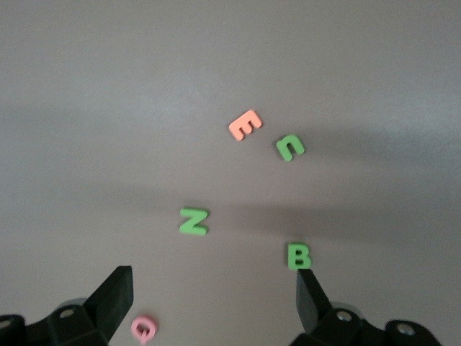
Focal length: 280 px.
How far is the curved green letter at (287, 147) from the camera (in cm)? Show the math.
Actual span ≈ 2.4 cm
Edge pixels: (280, 152), (300, 141)
Apparent span = √((300 - 280)² + (152 - 141)²) = 23 px
Distance = focal length · actual span / apparent span = 280 · 2.4 / 23 = 29.2 cm
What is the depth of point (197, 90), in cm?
30.3
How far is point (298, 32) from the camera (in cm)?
28.1
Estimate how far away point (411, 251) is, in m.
0.309
